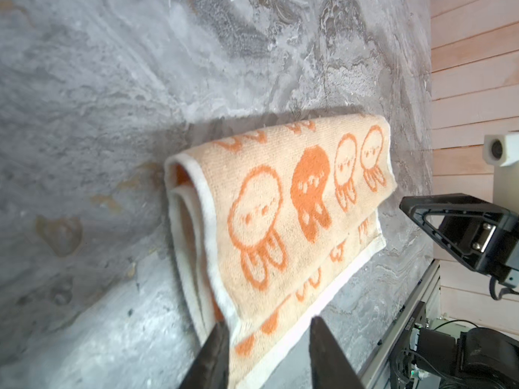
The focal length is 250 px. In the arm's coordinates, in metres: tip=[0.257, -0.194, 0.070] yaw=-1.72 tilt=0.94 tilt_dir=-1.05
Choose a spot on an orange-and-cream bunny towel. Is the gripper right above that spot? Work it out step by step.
Orange-and-cream bunny towel: pixel (278, 194)
Going straight down, the gripper lands at: (197, 300)
Offset right in the picture ~ 0.049 m
Offset up in the picture ~ 0.051 m
Picture right, in the arm's axes = (cos(yaw), sin(yaw)) = (cos(-1.72), sin(-1.72)) = (-0.149, -0.989)
Picture up, in the arm's axes = (-sin(yaw), cos(yaw)) = (0.989, -0.149)
Move = offset right * picture right + offset up * picture up = 0.049 * (-0.149, -0.989) + 0.051 * (0.989, -0.149) = (0.043, -0.056) m
New position = tip + move = (0.257, -0.194) + (0.043, -0.056) = (0.300, -0.250) m
Distance to move = sqrt(0.043**2 + (-0.056)**2) = 0.071 m
Lined up (within 0.02 m)? 0.071 >= 0.02, so no
